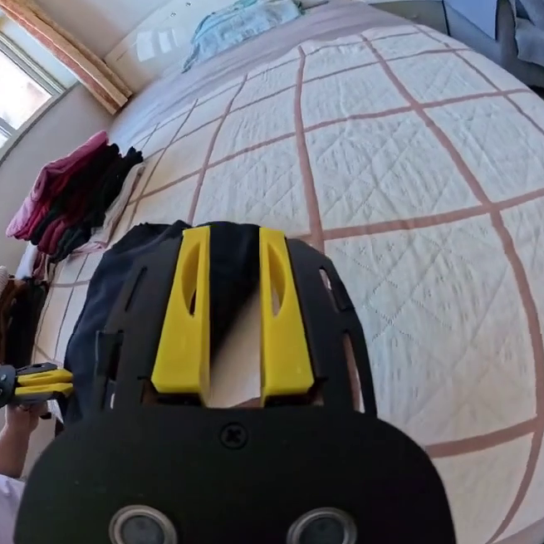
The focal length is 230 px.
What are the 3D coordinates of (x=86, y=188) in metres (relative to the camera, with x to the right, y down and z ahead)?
(-0.420, -0.193, 0.400)

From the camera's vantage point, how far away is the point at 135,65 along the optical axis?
4.392 ft

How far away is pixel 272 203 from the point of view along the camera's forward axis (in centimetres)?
29.0

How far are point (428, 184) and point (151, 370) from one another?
11.35 inches

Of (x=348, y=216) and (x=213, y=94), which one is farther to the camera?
(x=213, y=94)

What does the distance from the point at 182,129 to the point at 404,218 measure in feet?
2.073

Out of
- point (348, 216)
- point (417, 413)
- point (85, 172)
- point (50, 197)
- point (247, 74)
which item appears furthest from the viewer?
point (247, 74)

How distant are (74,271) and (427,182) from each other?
0.765 metres

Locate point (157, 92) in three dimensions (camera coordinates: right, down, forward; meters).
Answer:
(-0.722, -1.194, 1.130)

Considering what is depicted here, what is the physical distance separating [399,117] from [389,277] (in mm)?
249

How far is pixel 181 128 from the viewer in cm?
57.1

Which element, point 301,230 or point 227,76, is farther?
point 227,76

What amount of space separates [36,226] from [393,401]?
2.418 ft

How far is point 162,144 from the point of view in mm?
576

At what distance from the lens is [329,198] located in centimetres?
25.9

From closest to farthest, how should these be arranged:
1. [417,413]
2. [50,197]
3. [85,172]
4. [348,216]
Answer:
[417,413]
[348,216]
[50,197]
[85,172]

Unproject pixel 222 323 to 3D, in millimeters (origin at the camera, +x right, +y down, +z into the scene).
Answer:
(-49, 53, 229)

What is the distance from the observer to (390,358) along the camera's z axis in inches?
6.70

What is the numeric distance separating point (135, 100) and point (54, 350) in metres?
2.028

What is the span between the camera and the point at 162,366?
0.198 feet

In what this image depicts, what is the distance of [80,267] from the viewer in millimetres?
471

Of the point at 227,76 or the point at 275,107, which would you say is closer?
the point at 275,107

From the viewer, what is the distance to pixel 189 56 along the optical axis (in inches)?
43.00
